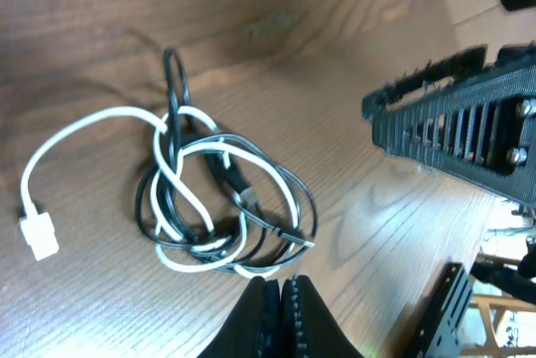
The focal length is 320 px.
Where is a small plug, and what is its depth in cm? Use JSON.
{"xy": [37, 227], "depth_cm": 19.3}
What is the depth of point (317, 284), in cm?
33.8
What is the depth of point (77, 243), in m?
0.208
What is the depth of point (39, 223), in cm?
19.4
